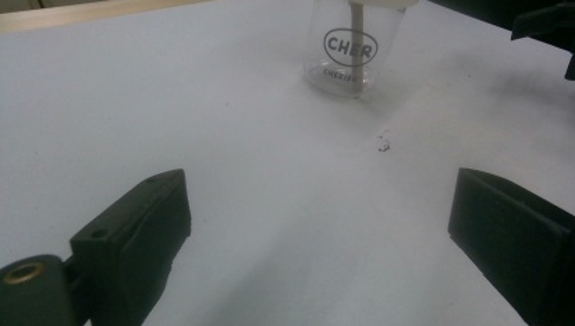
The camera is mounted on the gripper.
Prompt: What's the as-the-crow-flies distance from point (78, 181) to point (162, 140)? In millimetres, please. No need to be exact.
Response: 56 mm

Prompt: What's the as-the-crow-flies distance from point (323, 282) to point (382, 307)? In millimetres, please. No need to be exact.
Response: 31 mm

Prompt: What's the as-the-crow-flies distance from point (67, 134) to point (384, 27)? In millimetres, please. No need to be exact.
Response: 239 mm

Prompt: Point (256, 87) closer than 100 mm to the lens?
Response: no

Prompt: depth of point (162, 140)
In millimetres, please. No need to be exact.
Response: 212 mm

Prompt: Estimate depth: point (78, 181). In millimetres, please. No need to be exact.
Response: 179 mm

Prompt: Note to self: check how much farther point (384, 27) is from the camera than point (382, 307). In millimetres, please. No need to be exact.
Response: 76 mm

